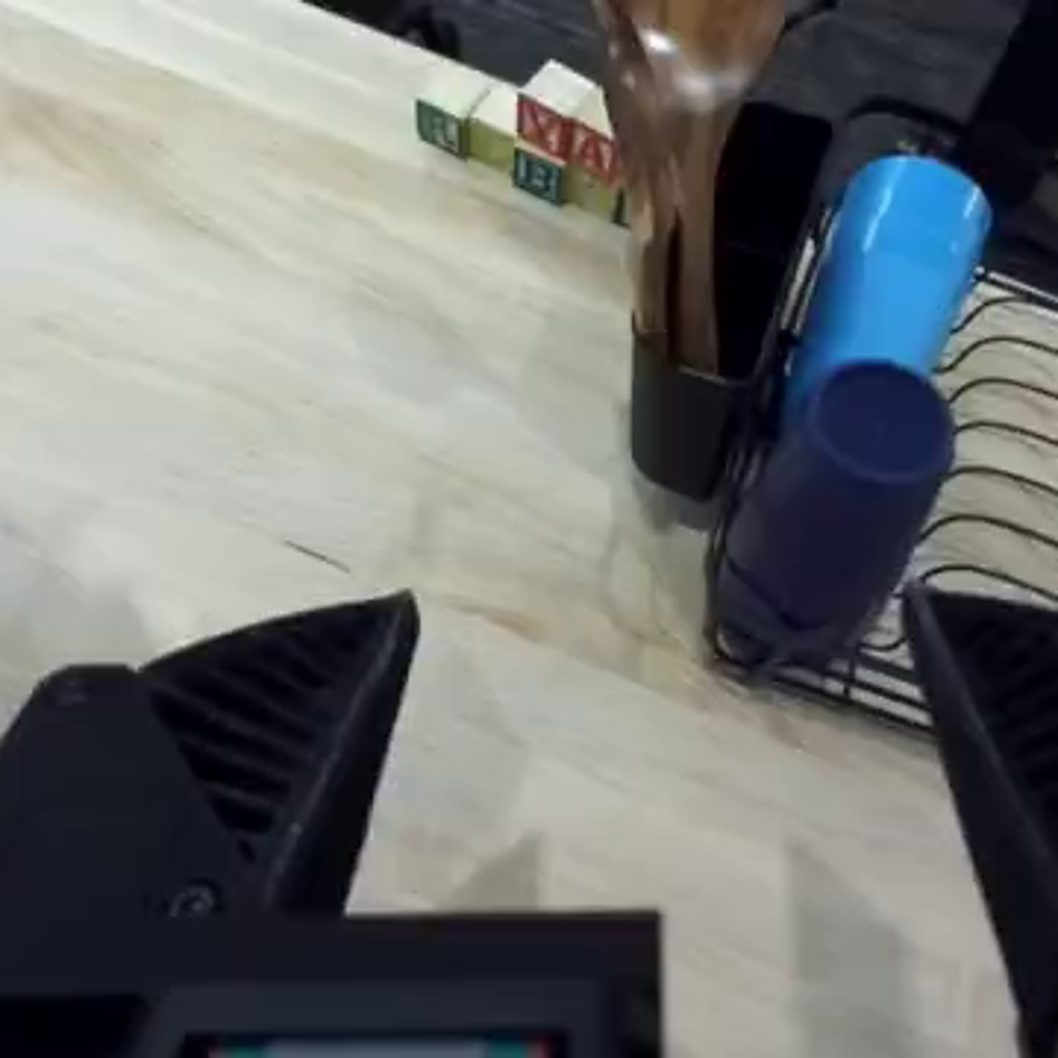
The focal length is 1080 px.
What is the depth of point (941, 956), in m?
0.444
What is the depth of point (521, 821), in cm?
44.1
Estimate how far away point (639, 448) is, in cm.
47.0
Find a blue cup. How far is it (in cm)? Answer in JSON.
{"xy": [909, 230], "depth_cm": 50.1}
